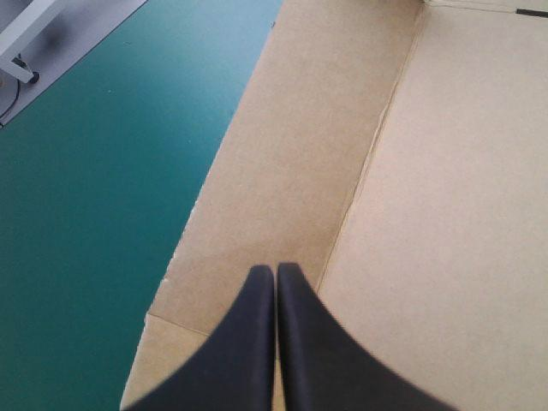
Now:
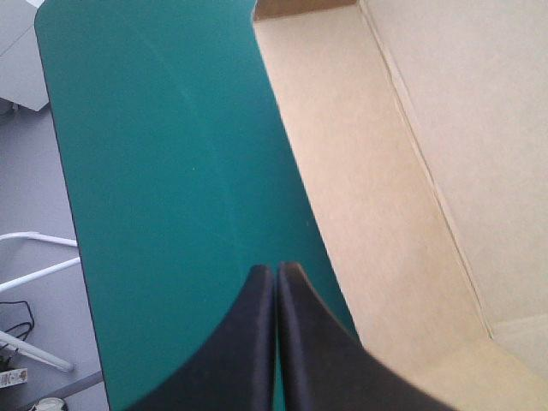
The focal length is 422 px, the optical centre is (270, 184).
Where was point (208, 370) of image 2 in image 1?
on the gripper
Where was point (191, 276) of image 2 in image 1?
out of view
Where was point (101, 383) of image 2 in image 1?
out of view
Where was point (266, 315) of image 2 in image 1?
on the gripper
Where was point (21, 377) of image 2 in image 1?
out of view
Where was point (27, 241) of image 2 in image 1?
out of view
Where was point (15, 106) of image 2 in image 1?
out of view
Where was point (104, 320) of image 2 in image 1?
out of view
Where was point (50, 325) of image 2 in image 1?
out of view
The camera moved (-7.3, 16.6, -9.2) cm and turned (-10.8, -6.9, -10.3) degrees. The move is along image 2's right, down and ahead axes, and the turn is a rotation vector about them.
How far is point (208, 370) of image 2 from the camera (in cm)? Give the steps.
Match in image 1: it moves with the camera, so can't triangulate
Estimated depth ≈ 6.9 cm
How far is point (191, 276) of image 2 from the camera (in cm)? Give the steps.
Match in image 1: out of view, so can't triangulate
Estimated depth ≈ 43.1 cm
